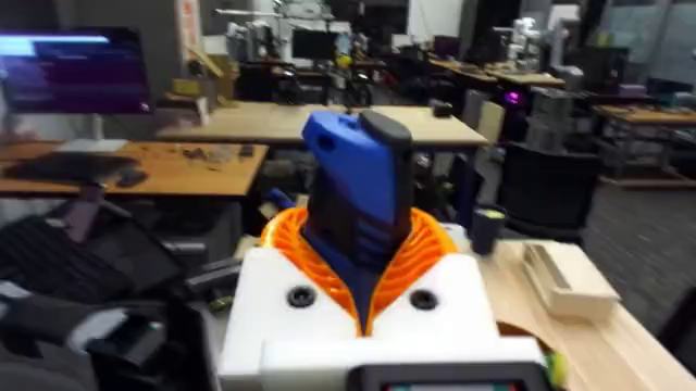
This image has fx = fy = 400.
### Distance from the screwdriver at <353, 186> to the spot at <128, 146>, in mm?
2204

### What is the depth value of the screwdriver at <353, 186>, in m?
0.163

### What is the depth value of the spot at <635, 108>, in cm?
398.5

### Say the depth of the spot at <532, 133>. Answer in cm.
405.9

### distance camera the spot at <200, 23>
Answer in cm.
434.5

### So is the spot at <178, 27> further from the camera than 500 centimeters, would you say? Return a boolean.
False

